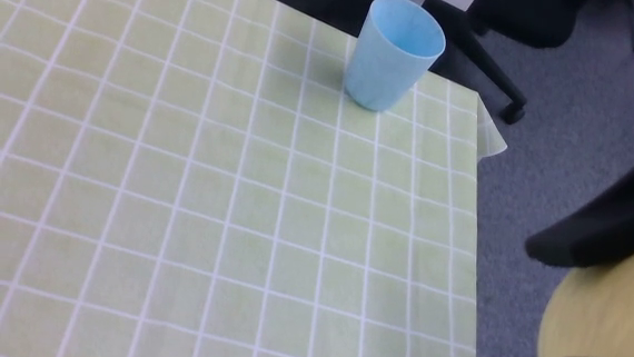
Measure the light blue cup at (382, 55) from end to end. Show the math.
Physical size ≈ 11.4 cm
Opposite edges: (349, 94), (423, 9)
Size in pixels = sqrt((423 - 349)^2 + (94 - 9)^2) = 113 px
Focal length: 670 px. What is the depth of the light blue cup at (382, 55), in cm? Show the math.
Distance = focal length * physical size / size in pixels = 670 * 11.4 / 113 = 67.6 cm
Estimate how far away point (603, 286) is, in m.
0.128
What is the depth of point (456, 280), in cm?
63.3
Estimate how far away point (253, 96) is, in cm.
66.5
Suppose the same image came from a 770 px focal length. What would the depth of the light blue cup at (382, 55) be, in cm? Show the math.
Distance = focal length * physical size / size in pixels = 770 * 11.4 / 113 = 77.7 cm
